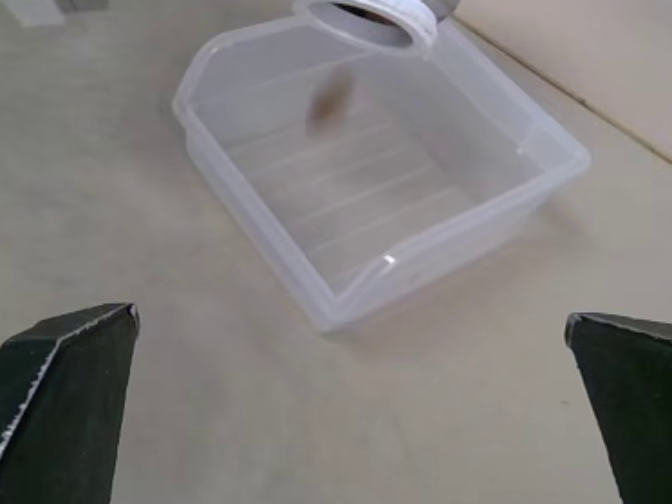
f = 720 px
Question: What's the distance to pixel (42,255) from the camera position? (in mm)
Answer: 223

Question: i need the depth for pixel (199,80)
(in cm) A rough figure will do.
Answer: 24

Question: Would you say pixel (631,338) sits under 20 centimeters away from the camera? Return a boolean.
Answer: true

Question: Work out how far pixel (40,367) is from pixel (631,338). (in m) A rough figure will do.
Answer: 0.07

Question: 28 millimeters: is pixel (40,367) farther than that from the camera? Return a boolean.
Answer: true

